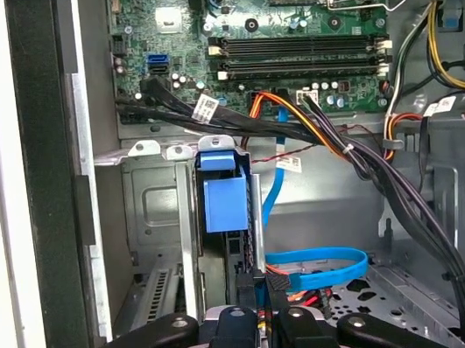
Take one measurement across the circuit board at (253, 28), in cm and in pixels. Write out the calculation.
True size ≈ 24.3 cm
Edges: (110, 28), (384, 28)
Apparent size = 384 - 110 = 274 px
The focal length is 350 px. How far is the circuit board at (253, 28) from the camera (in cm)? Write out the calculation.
Depth = focal length · true size / apparent size = 350 · 24.3 / 274 = 31.0 cm
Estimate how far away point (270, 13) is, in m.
0.305
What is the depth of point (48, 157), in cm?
14.5
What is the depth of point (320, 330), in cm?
10.3
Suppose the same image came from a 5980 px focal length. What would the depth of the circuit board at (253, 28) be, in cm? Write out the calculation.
Depth = focal length · true size / apparent size = 5980 · 24.3 / 274 = 530.3 cm
